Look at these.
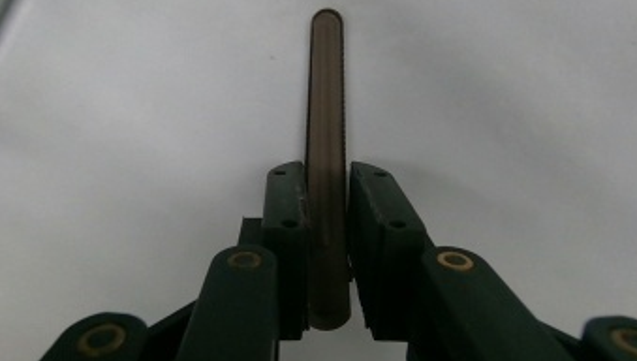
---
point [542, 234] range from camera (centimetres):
12.0
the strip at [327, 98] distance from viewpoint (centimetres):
9.7
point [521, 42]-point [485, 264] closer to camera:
point [485, 264]
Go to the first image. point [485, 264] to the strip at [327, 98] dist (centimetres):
5.0
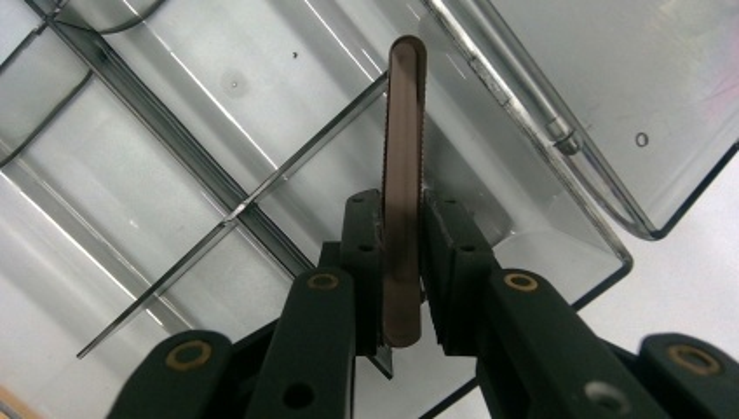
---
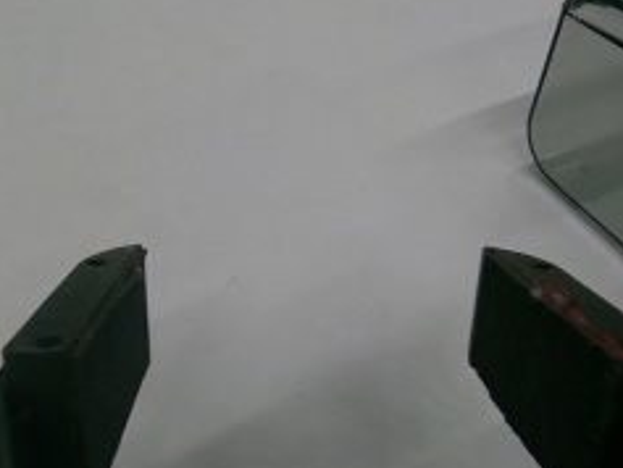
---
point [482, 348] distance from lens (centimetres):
9.7
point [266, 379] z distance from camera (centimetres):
12.8
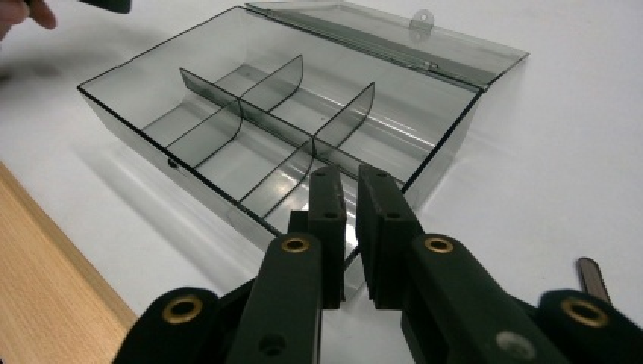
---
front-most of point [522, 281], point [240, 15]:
point [522, 281]
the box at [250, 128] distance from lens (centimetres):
21.4
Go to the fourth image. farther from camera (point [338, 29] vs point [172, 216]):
point [338, 29]
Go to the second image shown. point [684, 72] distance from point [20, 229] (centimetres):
20.9
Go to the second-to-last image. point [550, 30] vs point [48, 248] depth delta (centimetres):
7.8
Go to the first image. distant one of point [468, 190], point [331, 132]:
point [468, 190]
